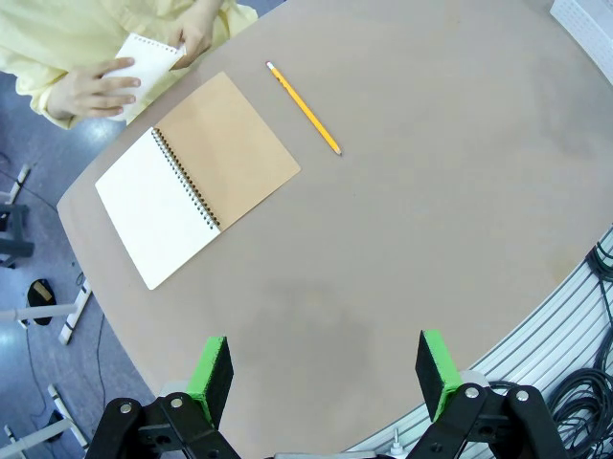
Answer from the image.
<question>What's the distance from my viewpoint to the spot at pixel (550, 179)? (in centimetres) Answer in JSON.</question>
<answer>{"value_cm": 39.6}</answer>
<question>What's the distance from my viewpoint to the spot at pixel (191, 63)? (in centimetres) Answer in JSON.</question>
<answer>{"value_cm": 49.1}</answer>
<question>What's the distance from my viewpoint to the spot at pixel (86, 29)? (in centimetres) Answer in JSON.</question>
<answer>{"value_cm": 38.1}</answer>
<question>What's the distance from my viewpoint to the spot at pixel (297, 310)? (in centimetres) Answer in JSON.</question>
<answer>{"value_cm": 44.1}</answer>
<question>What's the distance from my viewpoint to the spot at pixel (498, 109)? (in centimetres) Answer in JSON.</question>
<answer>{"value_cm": 41.4}</answer>
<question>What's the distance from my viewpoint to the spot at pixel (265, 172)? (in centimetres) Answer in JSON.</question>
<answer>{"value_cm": 45.8}</answer>
